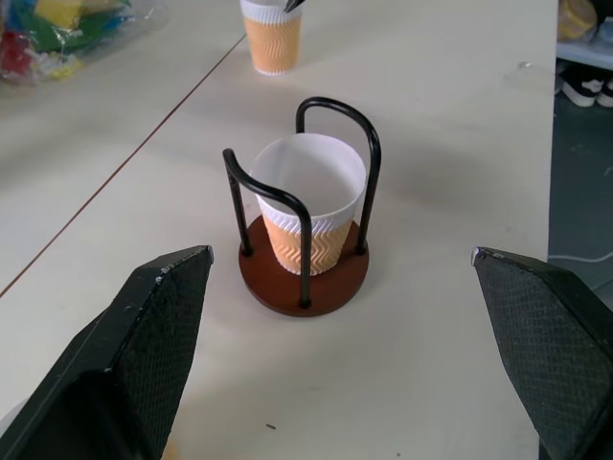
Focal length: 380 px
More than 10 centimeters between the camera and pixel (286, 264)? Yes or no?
yes
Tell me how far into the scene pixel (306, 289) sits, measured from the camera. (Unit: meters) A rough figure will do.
about 0.26 meters
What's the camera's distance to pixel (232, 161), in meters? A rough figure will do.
about 0.21 meters
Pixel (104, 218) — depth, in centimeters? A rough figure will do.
about 33 centimeters
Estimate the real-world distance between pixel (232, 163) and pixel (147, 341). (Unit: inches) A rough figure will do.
about 6 inches
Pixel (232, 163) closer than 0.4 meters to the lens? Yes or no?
yes
